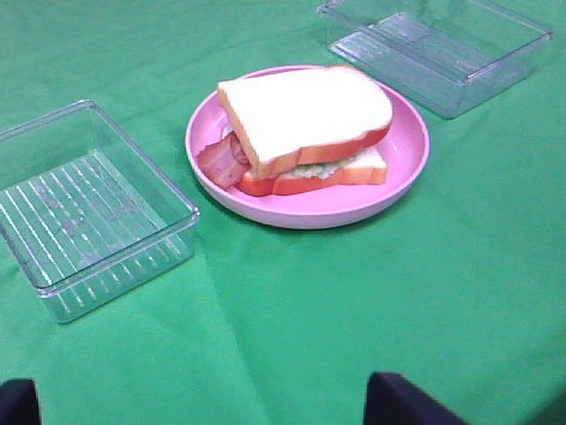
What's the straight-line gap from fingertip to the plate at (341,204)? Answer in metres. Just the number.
0.406
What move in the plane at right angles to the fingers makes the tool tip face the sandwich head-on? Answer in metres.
right by 0.095, up by 0.001
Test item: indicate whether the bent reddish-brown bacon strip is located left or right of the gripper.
right
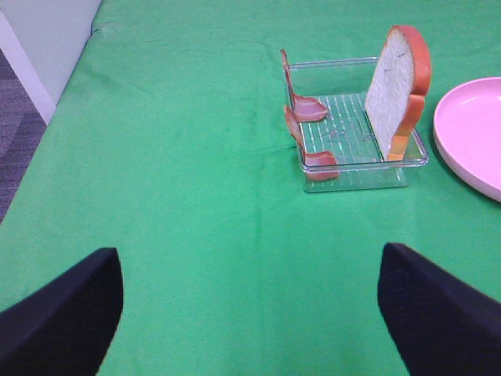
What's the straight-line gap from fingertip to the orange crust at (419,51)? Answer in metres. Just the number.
0.344
